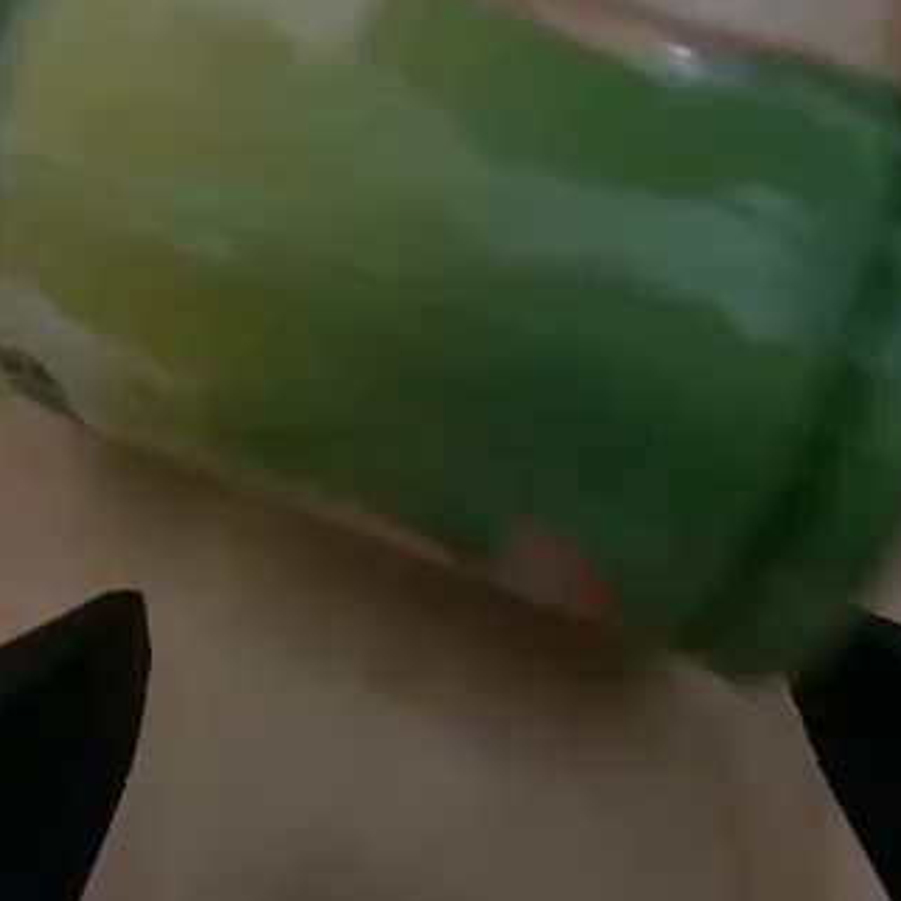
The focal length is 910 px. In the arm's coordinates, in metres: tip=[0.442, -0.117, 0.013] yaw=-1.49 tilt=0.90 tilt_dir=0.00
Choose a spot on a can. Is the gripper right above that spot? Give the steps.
Can: at (515, 265)
Where the gripper would land: (466, 694)
Gap right in the picture ≈ -0.004 m
Gap up in the picture ≈ 0.021 m
Picture right, in the arm's axes = (cos(yaw), sin(yaw)) = (cos(-1.49), sin(-1.49)) = (0.081, -0.997)
Picture up, in the arm's axes = (-sin(yaw), cos(yaw)) = (0.997, 0.081)
Move = gap right × picture right + gap up × picture up = -0.004 × (0.081, -0.997) + 0.021 × (0.997, 0.081) = (0.021, 0.006) m
Target = tip + move = (0.442, -0.117) + (0.021, 0.006) = (0.463, -0.111) m
Length of the move = √(0.021² + 0.006²) = 0.022 m
Lined up (within 0.02 m)? 0.022 ≥ 0.02, so no
